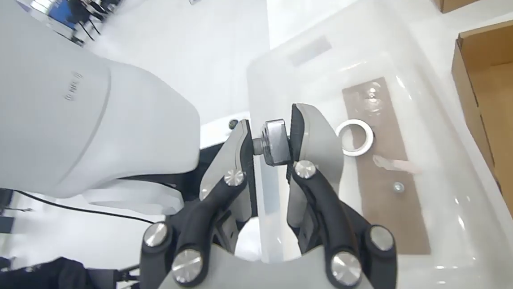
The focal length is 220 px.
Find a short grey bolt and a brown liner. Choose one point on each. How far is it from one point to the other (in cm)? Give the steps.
Short grey bolt: pixel (272, 148), depth ≈ 11.7 cm
Brown liner: pixel (391, 181), depth ≈ 25.2 cm
Gap in the image plane ≈ 15.5 cm
Depth gap = 25.2 − 11.7 = 13.5 cm
Straight-line distance = √(gap in the image plane² + depth gap²) = √(15.5² + 13.5²) = 20.6 cm
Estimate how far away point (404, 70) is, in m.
0.287
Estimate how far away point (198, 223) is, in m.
0.070
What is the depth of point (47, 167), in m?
0.244
